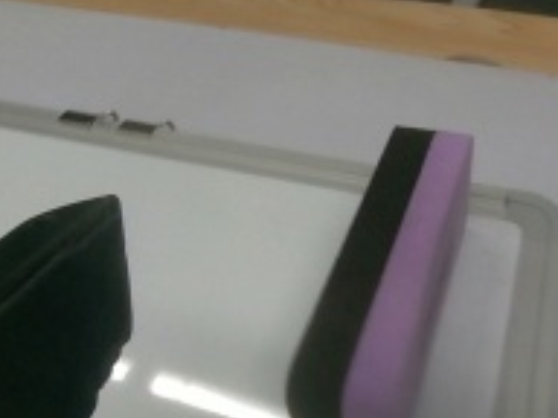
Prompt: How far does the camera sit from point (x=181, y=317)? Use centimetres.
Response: 23.8 centimetres

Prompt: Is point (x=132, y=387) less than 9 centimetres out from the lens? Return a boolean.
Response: false

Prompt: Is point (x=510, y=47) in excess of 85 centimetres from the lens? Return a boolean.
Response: false

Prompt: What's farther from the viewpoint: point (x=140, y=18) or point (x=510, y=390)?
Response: point (x=140, y=18)

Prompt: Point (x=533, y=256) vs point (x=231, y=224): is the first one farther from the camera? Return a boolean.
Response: false

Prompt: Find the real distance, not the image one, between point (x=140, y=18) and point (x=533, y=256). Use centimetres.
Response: 29.7 centimetres

